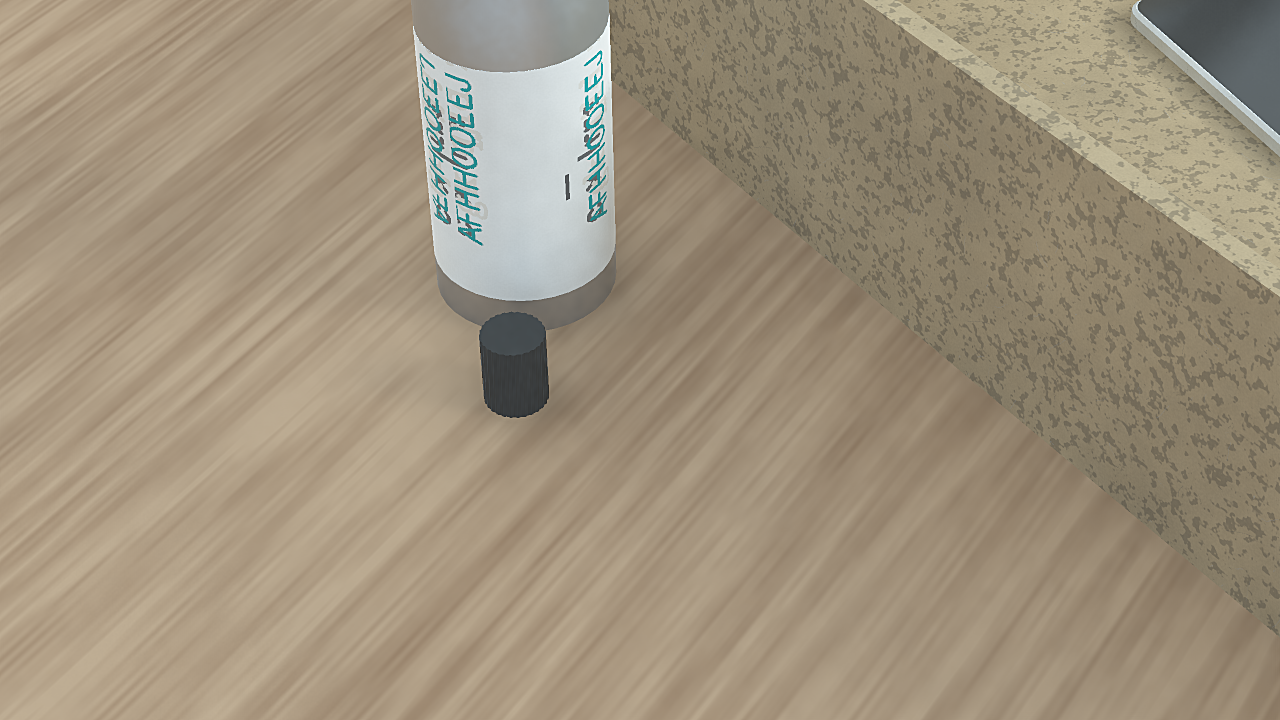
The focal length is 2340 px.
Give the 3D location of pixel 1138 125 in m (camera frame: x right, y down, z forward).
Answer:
(0.196, -0.092, 0.923)

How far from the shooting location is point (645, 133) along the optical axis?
3.047ft

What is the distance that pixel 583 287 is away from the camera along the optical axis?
83.7 cm

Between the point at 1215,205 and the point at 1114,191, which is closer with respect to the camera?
the point at 1114,191

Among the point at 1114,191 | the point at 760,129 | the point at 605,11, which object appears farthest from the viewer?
the point at 760,129

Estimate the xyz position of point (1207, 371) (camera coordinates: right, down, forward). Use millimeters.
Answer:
(171, 3, 706)

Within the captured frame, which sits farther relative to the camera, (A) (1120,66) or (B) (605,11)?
(A) (1120,66)

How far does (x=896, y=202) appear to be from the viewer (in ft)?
2.668

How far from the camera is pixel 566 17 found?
0.759 meters

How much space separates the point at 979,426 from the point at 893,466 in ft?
0.119

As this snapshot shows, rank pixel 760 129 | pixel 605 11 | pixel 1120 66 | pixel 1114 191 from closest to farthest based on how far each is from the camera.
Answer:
pixel 1114 191 → pixel 605 11 → pixel 760 129 → pixel 1120 66

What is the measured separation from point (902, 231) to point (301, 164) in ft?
0.811

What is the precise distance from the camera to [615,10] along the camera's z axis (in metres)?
0.930

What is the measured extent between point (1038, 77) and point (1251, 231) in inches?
4.75

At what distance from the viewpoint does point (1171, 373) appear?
2.365 feet

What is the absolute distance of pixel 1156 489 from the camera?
752mm

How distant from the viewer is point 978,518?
0.768m

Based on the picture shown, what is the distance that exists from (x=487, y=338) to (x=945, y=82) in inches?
6.91

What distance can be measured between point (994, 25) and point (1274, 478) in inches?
13.01

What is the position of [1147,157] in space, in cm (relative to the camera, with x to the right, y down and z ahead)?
(19.7, -7.8, 90.7)

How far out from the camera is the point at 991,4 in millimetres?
988

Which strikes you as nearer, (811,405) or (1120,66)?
(811,405)
